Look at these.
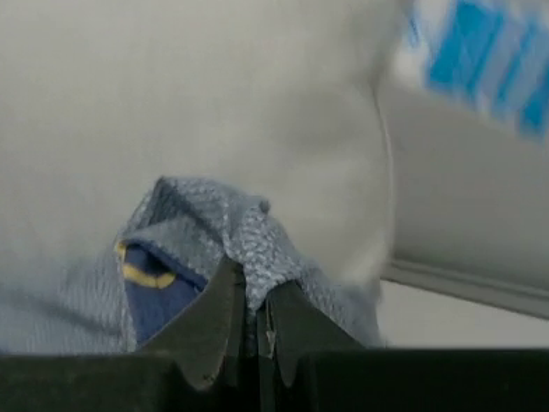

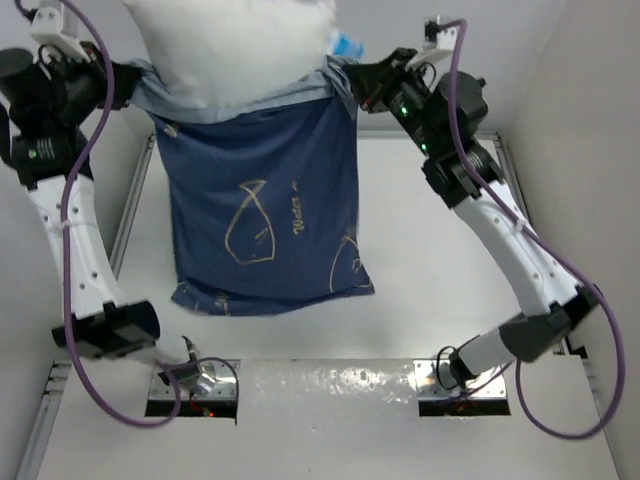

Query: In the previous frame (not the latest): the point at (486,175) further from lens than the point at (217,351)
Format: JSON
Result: {"estimate": true}
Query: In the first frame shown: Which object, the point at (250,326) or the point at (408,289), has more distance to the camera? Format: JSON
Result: {"estimate": "point at (408,289)"}
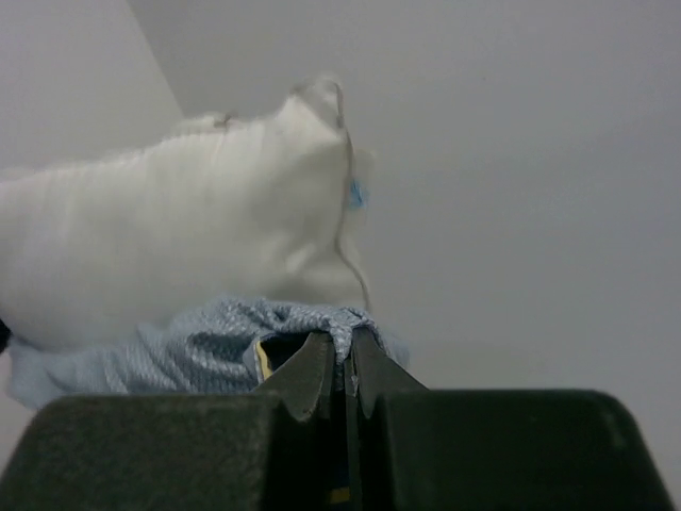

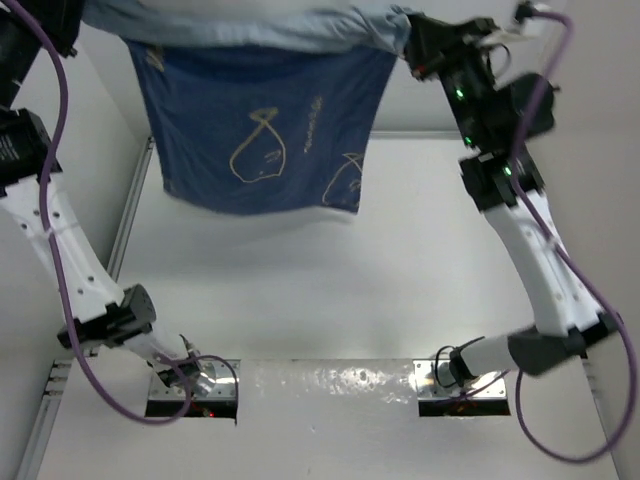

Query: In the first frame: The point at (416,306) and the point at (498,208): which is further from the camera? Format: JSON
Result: {"estimate": "point at (416,306)"}
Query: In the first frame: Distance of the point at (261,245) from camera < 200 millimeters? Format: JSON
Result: {"estimate": true}
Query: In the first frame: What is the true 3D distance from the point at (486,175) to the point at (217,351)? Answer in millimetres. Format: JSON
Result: {"estimate_mm": 651}
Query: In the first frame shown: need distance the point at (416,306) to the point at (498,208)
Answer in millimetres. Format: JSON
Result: {"estimate_mm": 196}
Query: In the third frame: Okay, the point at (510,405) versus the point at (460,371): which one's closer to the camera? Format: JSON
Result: {"estimate": "point at (510,405)"}
